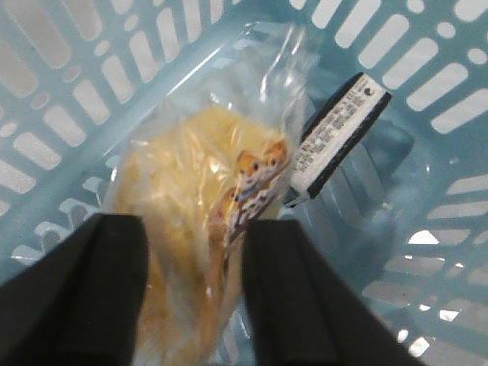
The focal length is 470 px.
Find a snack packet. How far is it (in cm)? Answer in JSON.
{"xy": [204, 166], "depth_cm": 15.3}
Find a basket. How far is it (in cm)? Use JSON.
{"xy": [37, 41], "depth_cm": 18.8}
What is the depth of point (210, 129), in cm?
16.5
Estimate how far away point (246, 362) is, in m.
0.265
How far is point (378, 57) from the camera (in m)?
0.277
